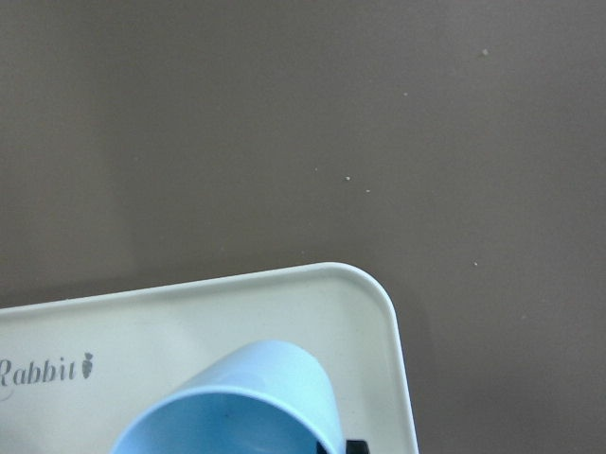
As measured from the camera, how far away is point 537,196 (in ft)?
0.751

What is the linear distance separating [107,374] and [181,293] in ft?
0.242

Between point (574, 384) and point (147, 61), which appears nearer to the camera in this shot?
point (574, 384)

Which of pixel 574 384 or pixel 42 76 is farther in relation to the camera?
pixel 42 76

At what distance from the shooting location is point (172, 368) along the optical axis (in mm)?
269

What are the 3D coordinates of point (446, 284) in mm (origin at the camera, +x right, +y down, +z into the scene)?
(78, 32, 240)

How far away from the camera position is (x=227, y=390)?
0.178m

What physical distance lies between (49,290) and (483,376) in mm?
268

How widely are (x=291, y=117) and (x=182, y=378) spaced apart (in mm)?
170

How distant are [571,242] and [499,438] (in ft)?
0.375

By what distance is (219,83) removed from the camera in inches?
9.93

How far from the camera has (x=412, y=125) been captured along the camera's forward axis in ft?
0.776

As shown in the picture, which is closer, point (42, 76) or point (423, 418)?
point (423, 418)

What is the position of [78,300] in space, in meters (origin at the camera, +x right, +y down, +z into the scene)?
(-0.140, 0.046, 0.271)

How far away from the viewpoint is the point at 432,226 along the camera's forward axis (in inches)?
9.40

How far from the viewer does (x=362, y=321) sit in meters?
0.247

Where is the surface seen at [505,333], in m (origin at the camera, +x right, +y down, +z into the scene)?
(0.109, 0.058, 0.237)

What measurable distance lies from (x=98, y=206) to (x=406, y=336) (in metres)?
0.201

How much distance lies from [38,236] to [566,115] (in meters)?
0.315

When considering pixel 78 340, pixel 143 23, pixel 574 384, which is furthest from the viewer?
pixel 78 340

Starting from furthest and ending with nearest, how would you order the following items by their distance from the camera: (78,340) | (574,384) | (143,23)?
(78,340), (143,23), (574,384)

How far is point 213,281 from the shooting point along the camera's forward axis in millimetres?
255

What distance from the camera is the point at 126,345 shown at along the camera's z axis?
27.3cm
